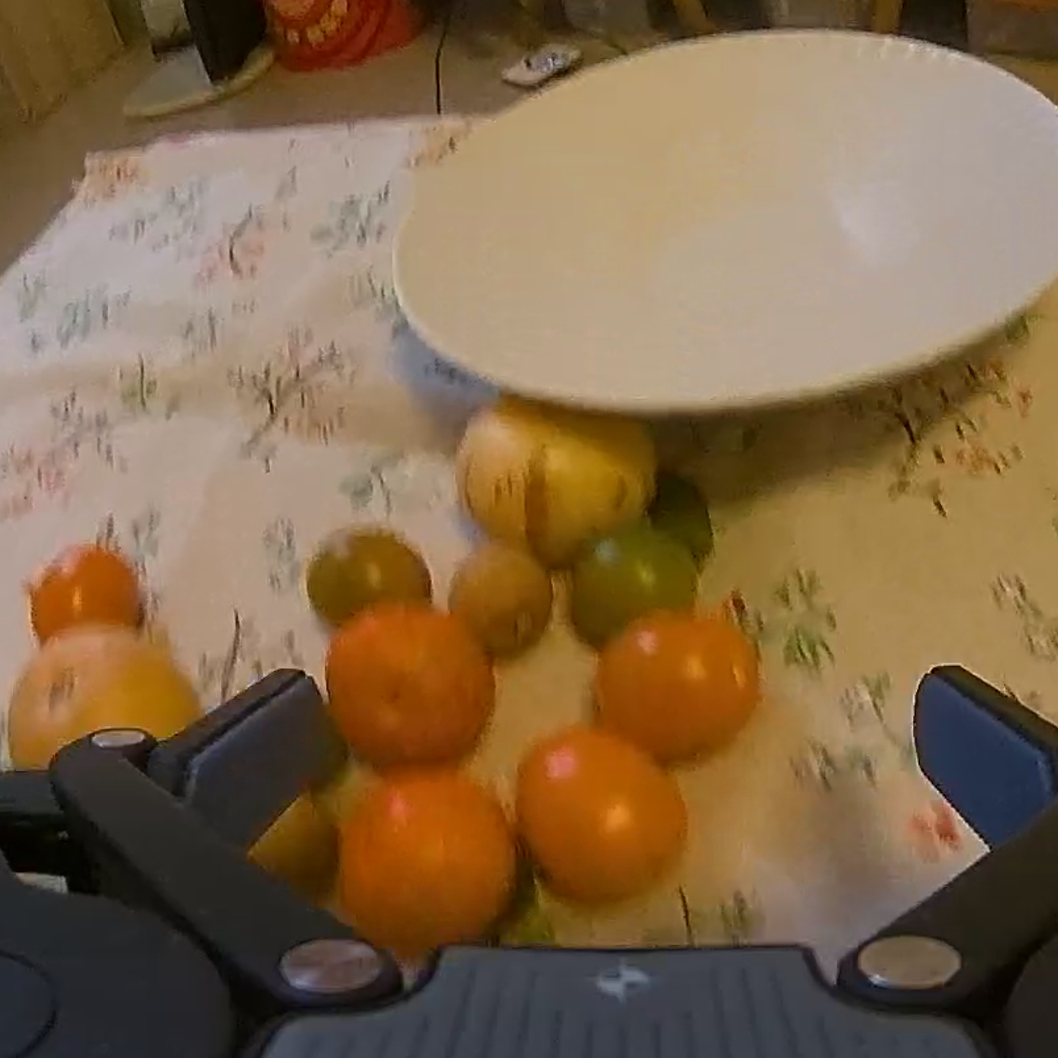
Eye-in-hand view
Input: Quick check: is the yellow fruit seen at column 549, row 480 more than 7 centimeters wide? (Y/N)
Output: N.
Input: Is the yellow fruit seen at column 549, row 480 on the right-hand or left-hand side of the white plate seen at column 746, row 220 in this picture?
Output: left
Input: What displacement of the orange fruit seen at column 600, row 813, in camera-frame left/right, up/down and forward/back, would make it coincide with the yellow fruit seen at column 549, row 480? In centimetres, please. Positive means right and up and forward.
Output: [-1.3, 6.1, 5.3]
Input: compared to the white plate seen at column 746, row 220, is the orange fruit seen at column 600, row 813 farther from or closer to the camera?
Output: closer
Input: in the photo, does the white plate seen at column 746, row 220 have to go down or up to get to the yellow fruit seen at column 549, row 480?
Output: down
